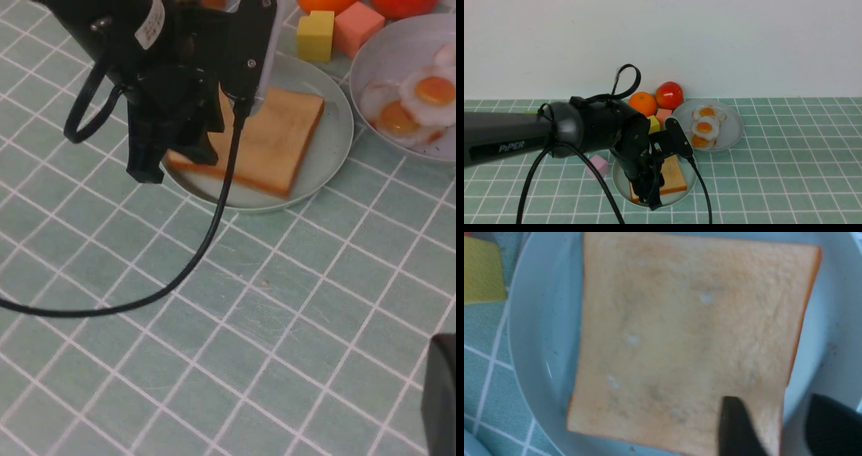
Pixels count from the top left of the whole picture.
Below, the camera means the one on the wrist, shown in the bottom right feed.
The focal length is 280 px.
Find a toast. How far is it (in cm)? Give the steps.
Pixel: (682, 324)
Opposite edges: (581, 335), (795, 354)
Size in the image = √((795 - 581)² + (354 - 335)²) = 215 px
Actual size ≈ 11.1 cm
Distance from the camera = focal length · actual size / size in the image = 280 · 11.1 / 215 = 14.5 cm
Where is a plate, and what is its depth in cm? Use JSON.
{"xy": [541, 324], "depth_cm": 17.0}
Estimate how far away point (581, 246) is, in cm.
16.2
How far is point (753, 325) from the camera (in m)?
0.136
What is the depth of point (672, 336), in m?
0.145
